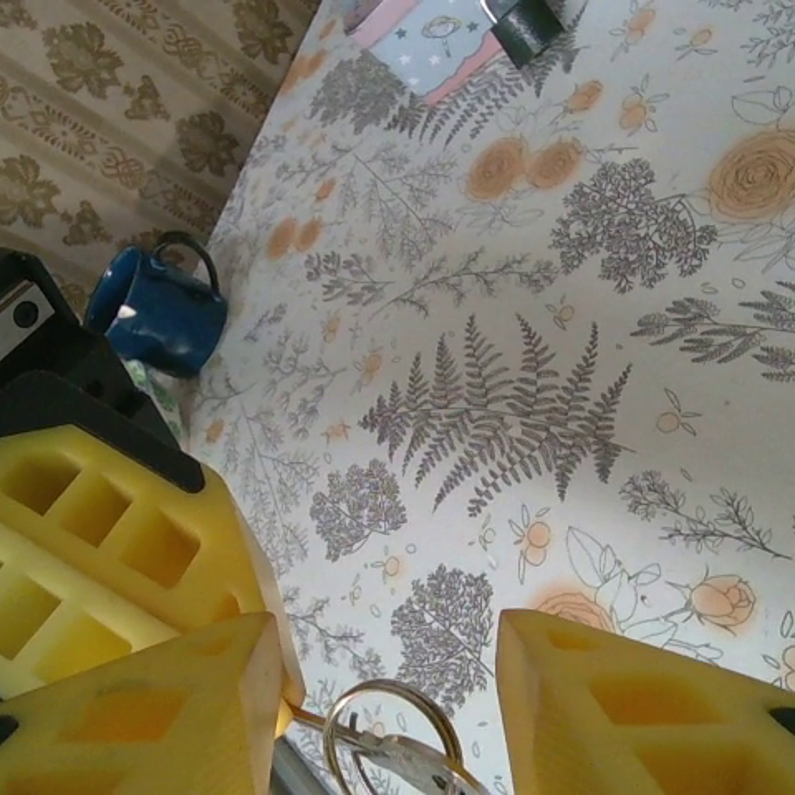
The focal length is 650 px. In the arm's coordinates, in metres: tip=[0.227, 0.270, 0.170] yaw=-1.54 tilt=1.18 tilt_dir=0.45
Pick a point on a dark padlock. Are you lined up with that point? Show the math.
Dark padlock: pixel (529, 25)
Going straight down, the gripper lands at: (762, 718)
Offset right in the image ≈ -0.004 m
Offset up in the image ≈ 0.345 m
Image right, in the arm's axes = (cos(yaw), sin(yaw)) = (cos(-1.54), sin(-1.54)) = (0.031, -1.000)
Image up, in the arm's axes = (-sin(yaw), cos(yaw)) = (1.000, 0.031)
Move = offset right · image right + offset up · image up = -0.004 · (0.031, -1.000) + 0.345 · (1.000, 0.031) = (0.345, 0.015) m
Target = tip + move = (0.227, 0.270) + (0.345, 0.015) = (0.572, 0.285) m
Length of the move = √(0.345² + 0.015²) = 0.345 m
Lined up (within 0.02 m)? 0.345 ≥ 0.02, so no
